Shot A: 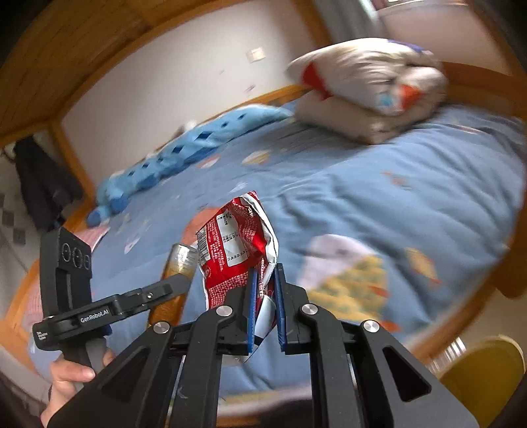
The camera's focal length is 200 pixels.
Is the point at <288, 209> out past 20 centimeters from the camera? yes
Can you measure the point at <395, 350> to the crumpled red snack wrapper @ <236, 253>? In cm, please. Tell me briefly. Around 11.4 centimeters.
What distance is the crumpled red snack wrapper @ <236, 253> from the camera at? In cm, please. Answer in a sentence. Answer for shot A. The crumpled red snack wrapper @ <236, 253> sits about 14.0 centimeters away.
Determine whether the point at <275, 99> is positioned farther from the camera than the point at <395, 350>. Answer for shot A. yes
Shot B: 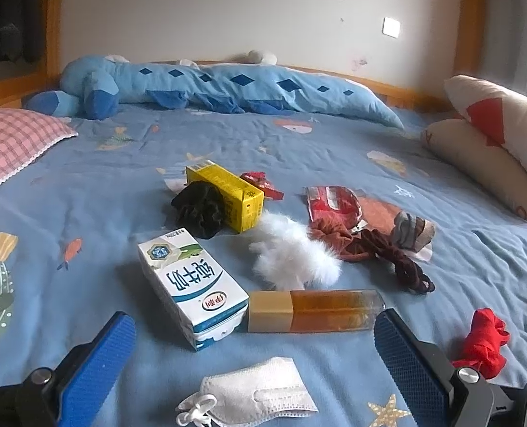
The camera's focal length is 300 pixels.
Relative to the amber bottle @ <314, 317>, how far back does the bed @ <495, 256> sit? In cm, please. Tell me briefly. 13.3 centimeters behind.
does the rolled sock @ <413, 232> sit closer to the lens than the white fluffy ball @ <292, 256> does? no
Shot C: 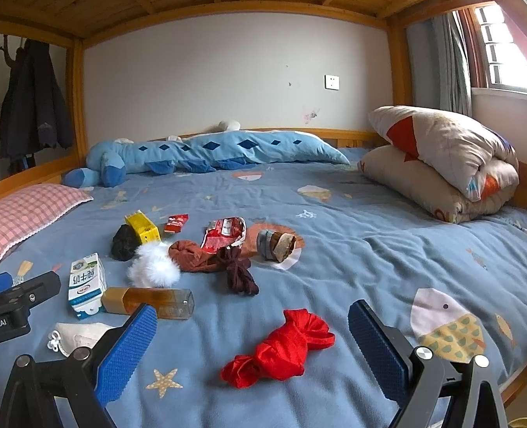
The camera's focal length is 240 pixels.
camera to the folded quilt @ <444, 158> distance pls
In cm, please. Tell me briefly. Depth: 50.3 centimeters.
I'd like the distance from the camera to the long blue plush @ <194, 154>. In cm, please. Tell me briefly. Around 112.3 centimeters.
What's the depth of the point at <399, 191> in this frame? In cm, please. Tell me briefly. Estimated at 70.5 centimeters.
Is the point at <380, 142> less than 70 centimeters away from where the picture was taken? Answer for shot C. no
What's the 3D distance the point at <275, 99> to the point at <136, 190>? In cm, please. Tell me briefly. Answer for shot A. 108.7 centimeters or so.
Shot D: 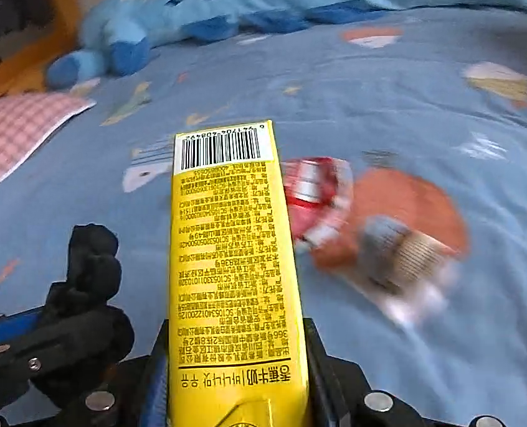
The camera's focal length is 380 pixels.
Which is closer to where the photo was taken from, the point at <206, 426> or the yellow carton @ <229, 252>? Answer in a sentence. The point at <206, 426> is nearer the lens.
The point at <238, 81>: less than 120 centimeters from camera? yes
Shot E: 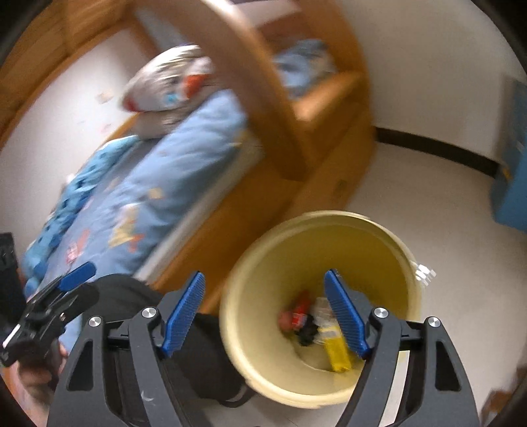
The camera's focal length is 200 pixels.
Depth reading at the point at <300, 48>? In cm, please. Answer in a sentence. Its depth is about 41.2 centimeters.
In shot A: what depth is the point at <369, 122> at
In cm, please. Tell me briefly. Maybe 42.2 centimeters.
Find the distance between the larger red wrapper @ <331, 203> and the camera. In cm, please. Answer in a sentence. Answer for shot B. Its depth is about 45.7 centimeters.
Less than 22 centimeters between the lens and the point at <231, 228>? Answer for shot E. no
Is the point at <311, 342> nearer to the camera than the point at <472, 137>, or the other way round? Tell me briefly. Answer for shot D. The point at <311, 342>, it seems.
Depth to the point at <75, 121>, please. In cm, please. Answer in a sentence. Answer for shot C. It's 103.8 centimeters away.
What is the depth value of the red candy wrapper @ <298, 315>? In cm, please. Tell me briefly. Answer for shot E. 42.4 centimeters.
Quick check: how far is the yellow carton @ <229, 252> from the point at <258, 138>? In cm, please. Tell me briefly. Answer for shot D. Best guess: 4.8 centimeters.
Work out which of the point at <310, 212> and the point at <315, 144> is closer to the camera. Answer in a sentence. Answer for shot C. The closer one is the point at <310, 212>.
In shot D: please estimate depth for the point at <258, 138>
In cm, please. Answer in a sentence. That's 14.0 centimeters.
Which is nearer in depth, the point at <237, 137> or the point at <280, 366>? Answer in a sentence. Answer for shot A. That's the point at <280, 366>.
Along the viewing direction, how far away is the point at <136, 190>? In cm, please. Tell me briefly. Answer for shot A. Approximately 111.4 centimeters.
